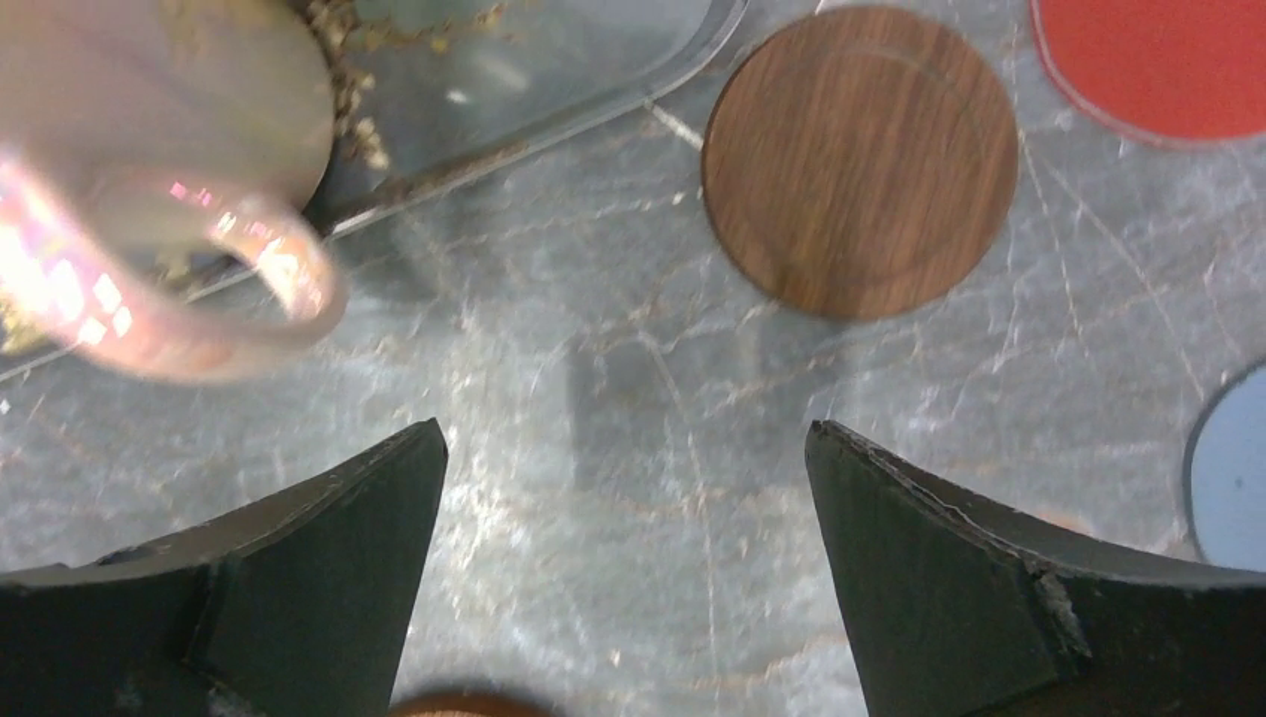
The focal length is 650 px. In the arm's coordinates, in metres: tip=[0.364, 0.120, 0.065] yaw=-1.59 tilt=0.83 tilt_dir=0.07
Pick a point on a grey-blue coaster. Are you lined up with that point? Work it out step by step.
Grey-blue coaster: at (1224, 477)
Spot straight below the gripper: (641, 403)
Offset right in the picture ≈ 0.173 m
Offset up in the picture ≈ -0.020 m
Picture right, in the arm's axes = (cos(yaw), sin(yaw)) = (cos(-1.59), sin(-1.59)) = (-0.019, -1.000)
Picture up, in the arm's axes = (-sin(yaw), cos(yaw)) = (1.000, -0.019)
Move = offset right * picture right + offset up * picture up = 0.173 * (-0.019, -1.000) + (-0.020) * (1.000, -0.019) = (-0.023, -0.173) m
New position = tip + move = (0.364, 0.120) + (-0.023, -0.173) = (0.341, -0.053) m
Distance to move = sqrt((-0.023)^2 + (-0.173)^2) = 0.175 m
Lined up (within 0.02 m)? 0.175 >= 0.02, so no
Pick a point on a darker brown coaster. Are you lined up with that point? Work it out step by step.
Darker brown coaster: at (863, 141)
Spot straight below the gripper: (641, 403)
Offset right in the picture ≈ 0.066 m
Offset up in the picture ≈ 0.078 m
Picture right, in the arm's axes = (cos(yaw), sin(yaw)) = (cos(-1.59), sin(-1.59)) = (-0.019, -1.000)
Picture up, in the arm's axes = (-sin(yaw), cos(yaw)) = (1.000, -0.019)
Move = offset right * picture right + offset up * picture up = 0.066 * (-0.019, -1.000) + 0.078 * (1.000, -0.019) = (0.077, -0.067) m
New position = tip + move = (0.364, 0.120) + (0.077, -0.067) = (0.441, 0.053) m
Distance to move = sqrt(0.077^2 + (-0.067)^2) = 0.102 m
Lined up (within 0.02 m)? 0.102 >= 0.02, so no
